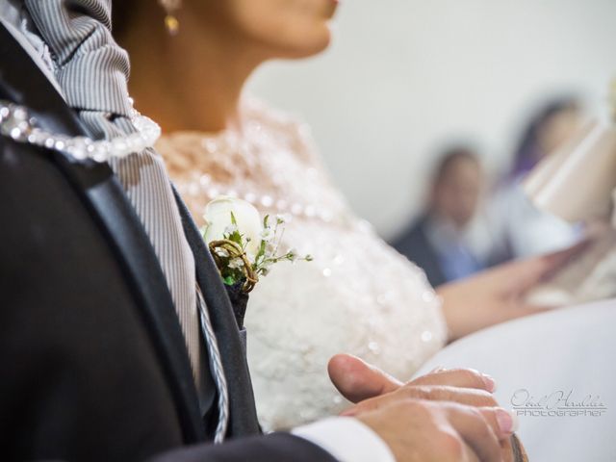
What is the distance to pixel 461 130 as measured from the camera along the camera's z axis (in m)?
3.44

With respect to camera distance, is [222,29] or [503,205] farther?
[503,205]

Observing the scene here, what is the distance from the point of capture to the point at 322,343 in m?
0.89

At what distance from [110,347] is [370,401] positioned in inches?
7.6

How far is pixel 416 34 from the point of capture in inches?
130

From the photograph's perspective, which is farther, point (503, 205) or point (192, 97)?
point (503, 205)

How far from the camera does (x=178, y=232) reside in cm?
46

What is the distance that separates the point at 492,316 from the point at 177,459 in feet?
2.83

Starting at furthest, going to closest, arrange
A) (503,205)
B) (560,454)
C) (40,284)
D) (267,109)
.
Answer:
1. (503,205)
2. (267,109)
3. (560,454)
4. (40,284)

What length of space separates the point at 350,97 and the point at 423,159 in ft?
1.62

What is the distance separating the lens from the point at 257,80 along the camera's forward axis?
2.76 metres

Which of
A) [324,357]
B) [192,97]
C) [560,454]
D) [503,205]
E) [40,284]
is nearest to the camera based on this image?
[40,284]

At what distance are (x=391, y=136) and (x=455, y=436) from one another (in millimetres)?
2967

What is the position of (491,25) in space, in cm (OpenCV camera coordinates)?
(88, -99, 342)

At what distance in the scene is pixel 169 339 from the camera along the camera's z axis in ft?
1.37

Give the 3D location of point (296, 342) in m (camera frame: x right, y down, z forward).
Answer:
(-0.01, 0.14, 0.88)

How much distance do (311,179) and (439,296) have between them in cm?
30

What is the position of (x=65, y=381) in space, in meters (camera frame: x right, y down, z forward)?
(-0.12, 0.08, 0.36)

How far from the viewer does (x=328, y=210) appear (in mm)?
1149

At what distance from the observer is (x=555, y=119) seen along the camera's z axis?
3340 millimetres

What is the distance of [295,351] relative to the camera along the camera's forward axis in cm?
87

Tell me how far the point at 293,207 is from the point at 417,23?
2474mm
